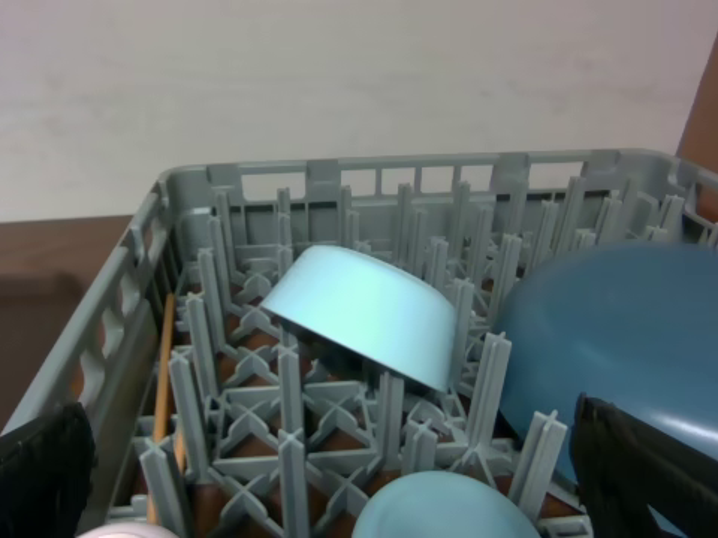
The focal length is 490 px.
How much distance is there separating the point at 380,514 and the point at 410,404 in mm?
168

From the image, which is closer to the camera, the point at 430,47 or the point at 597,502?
the point at 597,502

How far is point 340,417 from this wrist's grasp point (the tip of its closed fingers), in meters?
0.211

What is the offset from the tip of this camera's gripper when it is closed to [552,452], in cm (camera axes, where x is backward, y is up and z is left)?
(-10.7, -4.0, -8.5)

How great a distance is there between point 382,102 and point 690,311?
415mm

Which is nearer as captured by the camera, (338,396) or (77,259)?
(338,396)

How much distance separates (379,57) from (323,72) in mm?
65

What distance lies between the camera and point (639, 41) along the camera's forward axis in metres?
0.594

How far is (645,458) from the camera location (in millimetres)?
75

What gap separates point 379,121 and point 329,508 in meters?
0.458

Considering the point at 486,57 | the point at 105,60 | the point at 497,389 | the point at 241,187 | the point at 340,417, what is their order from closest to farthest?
the point at 497,389 < the point at 340,417 < the point at 241,187 < the point at 105,60 < the point at 486,57

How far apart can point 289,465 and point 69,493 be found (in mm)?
117

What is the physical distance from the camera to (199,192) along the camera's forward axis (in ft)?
1.498

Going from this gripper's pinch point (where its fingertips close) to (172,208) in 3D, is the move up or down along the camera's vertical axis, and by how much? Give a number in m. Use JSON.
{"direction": "up", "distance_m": 0.090}

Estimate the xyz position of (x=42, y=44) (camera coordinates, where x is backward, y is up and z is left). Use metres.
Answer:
(-0.484, 0.239, 0.335)

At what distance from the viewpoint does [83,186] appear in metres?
0.563

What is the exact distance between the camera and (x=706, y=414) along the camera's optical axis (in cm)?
20.6

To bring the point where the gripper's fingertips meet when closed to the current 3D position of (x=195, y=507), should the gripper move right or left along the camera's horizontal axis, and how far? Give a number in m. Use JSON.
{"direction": "left", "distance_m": 0.079}

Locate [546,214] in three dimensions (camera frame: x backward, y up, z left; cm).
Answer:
(-48.7, 5.3, -18.2)

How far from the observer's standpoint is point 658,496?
71mm

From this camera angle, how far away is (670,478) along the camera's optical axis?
7.0 centimetres

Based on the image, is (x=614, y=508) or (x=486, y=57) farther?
(x=486, y=57)

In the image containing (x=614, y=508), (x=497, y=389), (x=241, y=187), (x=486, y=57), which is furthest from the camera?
(x=486, y=57)

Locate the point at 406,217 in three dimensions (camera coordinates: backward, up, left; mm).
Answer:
(-493, 52, -46)

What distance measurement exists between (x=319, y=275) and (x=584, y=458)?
0.581 ft

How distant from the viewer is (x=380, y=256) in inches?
19.21

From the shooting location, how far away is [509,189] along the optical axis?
49.9 cm
